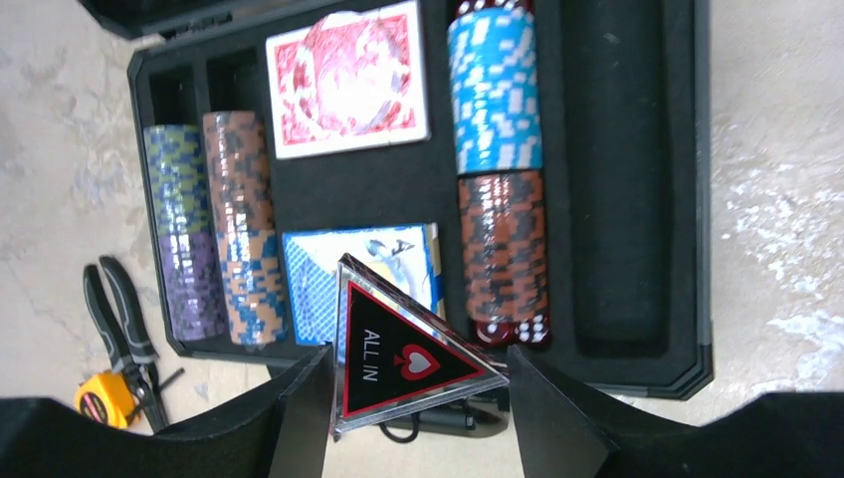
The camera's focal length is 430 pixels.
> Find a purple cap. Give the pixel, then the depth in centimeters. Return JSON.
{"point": null, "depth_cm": null}
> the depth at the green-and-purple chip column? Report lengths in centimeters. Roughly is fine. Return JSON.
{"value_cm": 27}
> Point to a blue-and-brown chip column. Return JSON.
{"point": [497, 168]}
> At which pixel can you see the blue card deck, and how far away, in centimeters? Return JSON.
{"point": [314, 284], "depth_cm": 24}
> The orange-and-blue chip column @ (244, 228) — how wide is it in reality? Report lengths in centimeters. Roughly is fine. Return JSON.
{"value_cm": 4}
